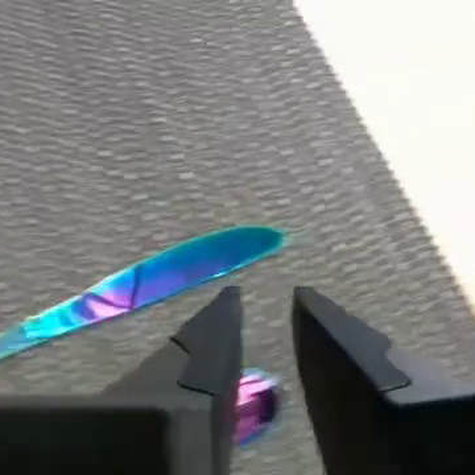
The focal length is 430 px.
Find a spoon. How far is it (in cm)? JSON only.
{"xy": [252, 397], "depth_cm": 18.5}
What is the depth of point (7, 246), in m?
0.190
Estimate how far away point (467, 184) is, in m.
0.214
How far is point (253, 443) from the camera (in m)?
0.181
